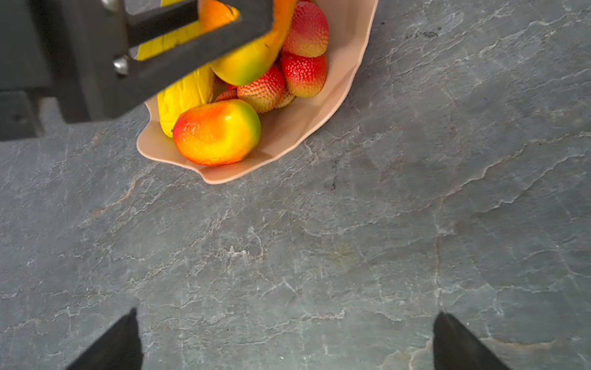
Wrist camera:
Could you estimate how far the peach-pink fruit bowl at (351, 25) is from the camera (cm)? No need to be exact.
In this image, the depth of the peach-pink fruit bowl at (351, 25) is roughly 26 centimeters.

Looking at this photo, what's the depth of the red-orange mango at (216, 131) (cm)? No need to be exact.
Seen from the camera, the red-orange mango at (216, 131) lies at a depth of 24 centimeters.

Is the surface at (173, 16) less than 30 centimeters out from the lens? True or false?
true

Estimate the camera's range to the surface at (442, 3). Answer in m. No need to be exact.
The surface at (442, 3) has a depth from the camera of 0.27 meters.

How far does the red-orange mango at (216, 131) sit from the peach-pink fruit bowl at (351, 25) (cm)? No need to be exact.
Between the peach-pink fruit bowl at (351, 25) and the red-orange mango at (216, 131), the distance is 14 centimeters.

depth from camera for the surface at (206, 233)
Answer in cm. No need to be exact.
From where the picture was taken, the surface at (206, 233) is about 33 centimeters away.

